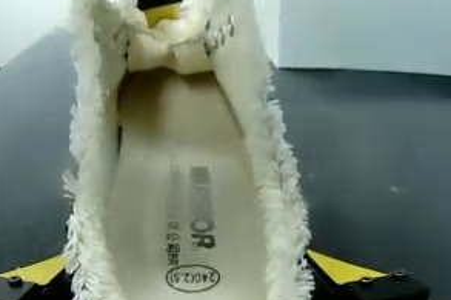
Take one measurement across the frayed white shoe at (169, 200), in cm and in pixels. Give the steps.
True size ≈ 6.8 cm
Endpoints: (75, 202), (303, 198)
Apparent size = √((303 - 75)² + (202 - 198)²) = 228 px
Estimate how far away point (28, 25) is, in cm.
132.4
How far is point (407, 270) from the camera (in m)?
0.114
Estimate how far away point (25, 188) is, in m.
0.174
